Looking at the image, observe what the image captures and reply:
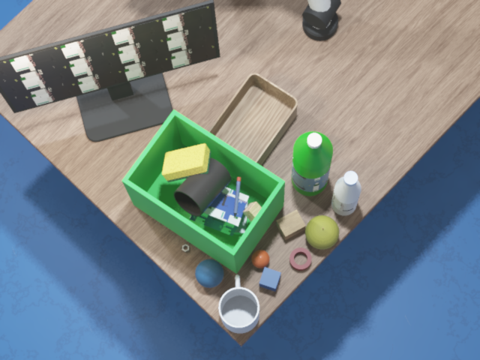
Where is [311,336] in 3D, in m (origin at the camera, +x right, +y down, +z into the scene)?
(0.204, 0.446, 3.191)

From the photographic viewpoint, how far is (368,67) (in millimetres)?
2761

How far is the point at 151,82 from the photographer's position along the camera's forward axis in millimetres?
2755

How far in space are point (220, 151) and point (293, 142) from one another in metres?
0.24

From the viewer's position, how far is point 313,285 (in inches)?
127.13

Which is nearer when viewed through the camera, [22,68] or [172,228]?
[22,68]

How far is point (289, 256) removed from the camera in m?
2.62

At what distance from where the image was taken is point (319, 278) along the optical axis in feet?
10.61

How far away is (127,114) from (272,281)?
0.55 m

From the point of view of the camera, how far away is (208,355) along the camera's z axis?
10.445 feet

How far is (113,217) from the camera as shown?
267.7cm

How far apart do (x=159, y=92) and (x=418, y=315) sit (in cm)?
103.3

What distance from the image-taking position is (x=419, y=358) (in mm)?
3167

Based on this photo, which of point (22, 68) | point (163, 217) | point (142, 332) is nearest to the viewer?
point (22, 68)

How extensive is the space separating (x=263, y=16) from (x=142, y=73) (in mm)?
386

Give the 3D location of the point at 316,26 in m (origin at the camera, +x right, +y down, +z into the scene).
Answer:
(0.186, -0.372, 2.712)

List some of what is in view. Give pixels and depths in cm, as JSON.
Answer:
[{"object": "bottle", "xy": [311, 163], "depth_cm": 244.0}]

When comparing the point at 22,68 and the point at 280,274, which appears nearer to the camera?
the point at 22,68
